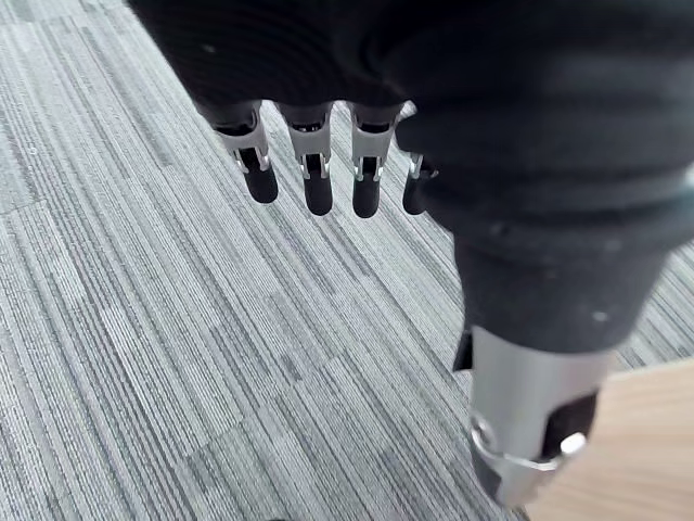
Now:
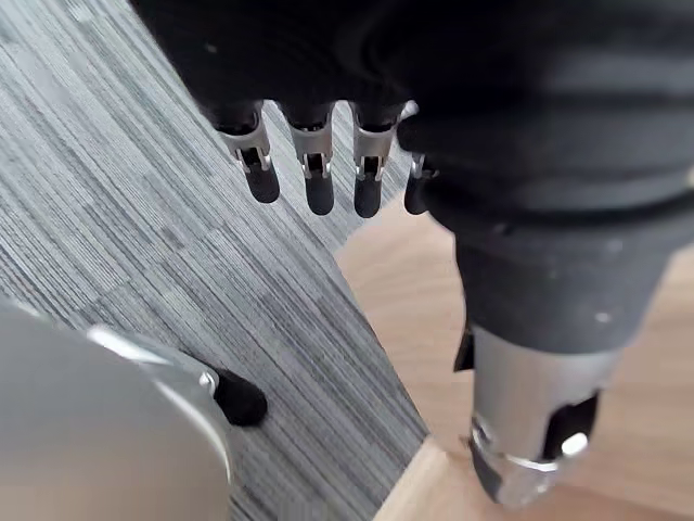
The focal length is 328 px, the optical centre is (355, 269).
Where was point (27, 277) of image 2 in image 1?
[144, 412]
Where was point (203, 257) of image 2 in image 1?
[319, 393]
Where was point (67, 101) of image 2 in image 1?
[213, 220]
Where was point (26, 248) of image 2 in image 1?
[149, 376]
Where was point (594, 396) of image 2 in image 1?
on the gripper
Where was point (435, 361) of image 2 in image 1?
out of view
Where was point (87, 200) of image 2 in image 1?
[215, 322]
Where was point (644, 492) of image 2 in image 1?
out of view
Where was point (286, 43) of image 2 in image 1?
on the gripper
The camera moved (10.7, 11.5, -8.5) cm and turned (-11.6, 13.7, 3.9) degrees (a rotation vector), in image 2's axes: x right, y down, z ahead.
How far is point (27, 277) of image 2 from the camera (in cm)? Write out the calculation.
Match in image 1: (144, 412)
Lens distortion: small
Without the rotation = (144, 412) rotated by (11.6, -13.7, -3.9) degrees = (45, 377)
Parallax in y = 377 − 277 = 100 px
Pixels from centre = 377 − 269 = 108 px
Depth = (focal length × move down − pixels from centre × move ahead) ÷ parallax = (328 × 11.5 − 108 × (-8.5)) ÷ 100 = (3772 − (-918)) ÷ 100 = 4690 ÷ 100 = 46.9 cm
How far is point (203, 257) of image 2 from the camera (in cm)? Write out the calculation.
Match in image 1: (319, 393)
Lens distortion: small
Without the rotation = (319, 393) rotated by (11.6, -13.7, -3.9) degrees = (247, 331)
Parallax in y = 331 − 257 = 74 px
Pixels from centre = 331 − 269 = 62 px
Depth = (focal length × move down − pixels from centre × move ahead) ÷ parallax = (328 × 11.5 − 62 × (-8.5)) ÷ 74 = (3772 − (-527)) ÷ 74 = 4299 ÷ 74 = 58.1 cm
